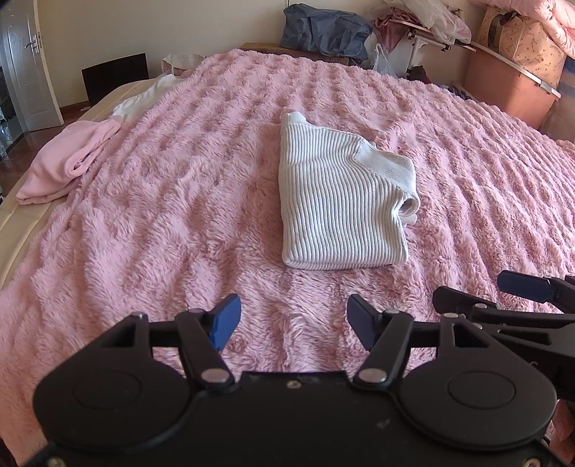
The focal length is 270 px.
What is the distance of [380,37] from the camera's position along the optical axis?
1323 mm

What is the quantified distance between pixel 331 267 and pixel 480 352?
26.6 cm

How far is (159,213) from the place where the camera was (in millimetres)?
344

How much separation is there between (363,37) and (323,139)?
52.46 inches

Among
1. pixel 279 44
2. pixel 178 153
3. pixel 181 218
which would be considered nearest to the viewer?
pixel 181 218

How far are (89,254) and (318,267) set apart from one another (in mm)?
296

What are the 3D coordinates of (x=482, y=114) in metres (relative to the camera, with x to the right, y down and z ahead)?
(0.709, -0.458, 0.763)

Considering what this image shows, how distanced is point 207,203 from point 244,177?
81mm

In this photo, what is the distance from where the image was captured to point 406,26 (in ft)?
3.913

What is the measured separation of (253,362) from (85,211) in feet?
1.130

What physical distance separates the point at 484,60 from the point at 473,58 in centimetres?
14.2

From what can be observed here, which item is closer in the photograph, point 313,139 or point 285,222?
point 285,222

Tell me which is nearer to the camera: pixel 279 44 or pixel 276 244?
pixel 276 244

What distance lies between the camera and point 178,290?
0.284m

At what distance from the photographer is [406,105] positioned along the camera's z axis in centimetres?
63.1

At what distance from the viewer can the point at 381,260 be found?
1.017 feet

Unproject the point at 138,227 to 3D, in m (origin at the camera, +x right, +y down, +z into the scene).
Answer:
(-0.224, -0.010, 0.334)

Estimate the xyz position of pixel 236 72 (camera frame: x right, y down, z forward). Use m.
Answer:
(-0.173, -0.468, 0.662)

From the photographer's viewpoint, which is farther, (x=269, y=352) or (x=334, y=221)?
(x=334, y=221)

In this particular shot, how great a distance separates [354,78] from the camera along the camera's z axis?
0.788 meters

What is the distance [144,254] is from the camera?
0.301 metres

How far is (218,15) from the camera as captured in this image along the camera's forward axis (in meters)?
1.299

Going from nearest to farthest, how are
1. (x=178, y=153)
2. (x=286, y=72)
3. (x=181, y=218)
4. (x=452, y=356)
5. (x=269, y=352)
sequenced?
(x=452, y=356)
(x=269, y=352)
(x=181, y=218)
(x=178, y=153)
(x=286, y=72)
